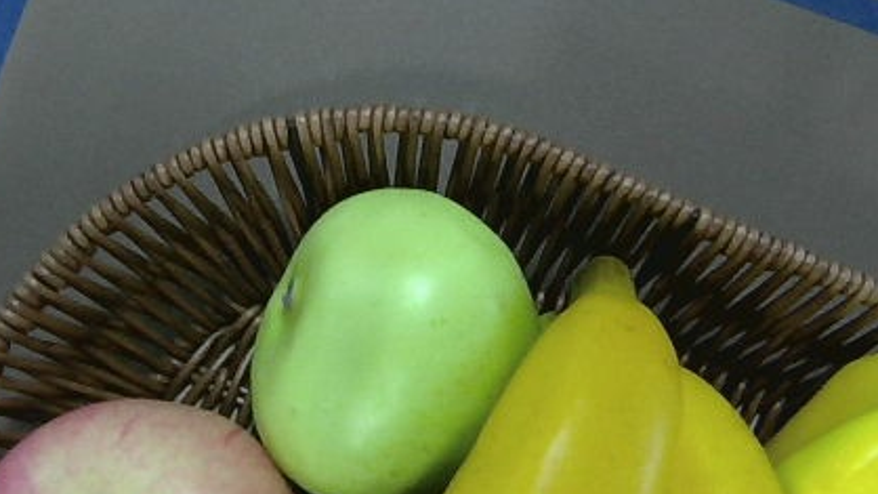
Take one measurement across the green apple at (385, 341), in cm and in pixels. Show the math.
Real size: about 7.3 cm
Endpoints: (301, 483), (465, 209)
Size in the image = sqrt((465 - 301)^2 + (483 - 209)^2) = 319 px
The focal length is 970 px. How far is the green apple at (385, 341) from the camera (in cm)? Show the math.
Depth = focal length * real size / size in the image = 970 * 7.3 / 319 = 22.2 cm
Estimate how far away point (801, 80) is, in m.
0.28
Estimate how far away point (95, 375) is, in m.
0.27
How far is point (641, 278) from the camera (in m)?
0.26
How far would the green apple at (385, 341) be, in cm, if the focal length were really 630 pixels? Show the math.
Depth = focal length * real size / size in the image = 630 * 7.3 / 319 = 14.4 cm
